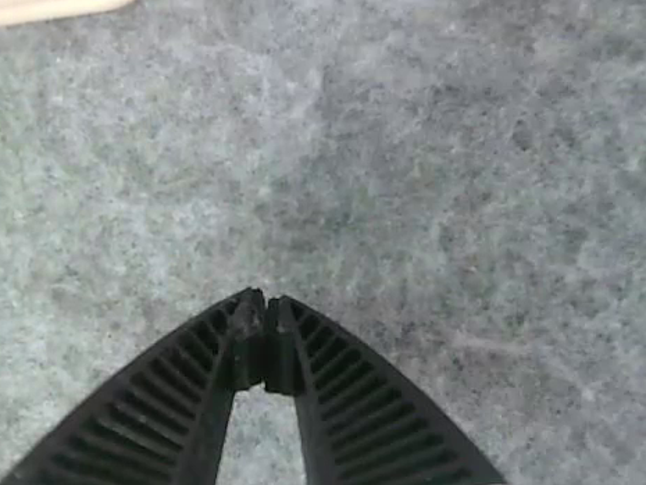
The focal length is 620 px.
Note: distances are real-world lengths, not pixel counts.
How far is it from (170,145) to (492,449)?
0.303 ft

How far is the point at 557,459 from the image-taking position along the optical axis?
12.8 cm

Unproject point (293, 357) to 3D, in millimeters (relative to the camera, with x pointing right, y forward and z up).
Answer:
(-5, 115, -21)

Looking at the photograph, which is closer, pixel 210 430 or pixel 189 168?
pixel 210 430

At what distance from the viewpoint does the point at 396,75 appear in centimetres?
12.8

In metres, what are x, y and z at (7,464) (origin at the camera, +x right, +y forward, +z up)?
(-0.071, 0.144, -0.050)

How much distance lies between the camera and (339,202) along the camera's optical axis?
13.1 centimetres

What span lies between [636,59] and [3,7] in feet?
0.434

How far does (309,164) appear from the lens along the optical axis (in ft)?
0.430

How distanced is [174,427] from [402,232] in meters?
0.060

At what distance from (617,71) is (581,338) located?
5.3cm

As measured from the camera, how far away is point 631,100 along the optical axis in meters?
0.122

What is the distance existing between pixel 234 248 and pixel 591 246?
0.238 ft

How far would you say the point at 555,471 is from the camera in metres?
0.128

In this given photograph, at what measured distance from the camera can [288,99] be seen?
131 millimetres

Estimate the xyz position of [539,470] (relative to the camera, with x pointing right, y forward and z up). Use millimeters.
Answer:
(43, 128, -45)

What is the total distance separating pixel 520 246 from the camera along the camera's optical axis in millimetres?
126

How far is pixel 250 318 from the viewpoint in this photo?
0.120 metres
